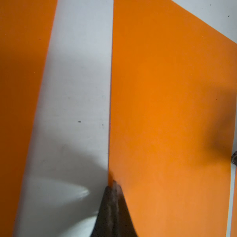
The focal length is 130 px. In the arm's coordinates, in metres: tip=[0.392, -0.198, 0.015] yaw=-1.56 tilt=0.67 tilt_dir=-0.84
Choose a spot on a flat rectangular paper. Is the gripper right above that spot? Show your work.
Flat rectangular paper: pixel (169, 123)
Going straight down, the gripper lands at: (110, 190)
Gap right in the image ≈ 0.062 m
Gap up in the image ≈ 0.042 m
Image right, in the arm's axes = (cos(yaw), sin(yaw)) = (cos(-1.56), sin(-1.56)) = (0.011, -1.000)
Image up, in the arm's axes = (-sin(yaw), cos(yaw)) = (1.000, 0.011)
Move = gap right × image right + gap up × image up = 0.062 × (0.011, -1.000) + 0.042 × (1.000, 0.011) = (0.043, -0.062) m
New position = tip + move = (0.392, -0.198) + (0.043, -0.062) = (0.435, -0.260) m
Length of the move = √(0.043² + (-0.062)²) = 0.075 m
Lined up (within 0.02 m)? 0.075 ≥ 0.02, so no
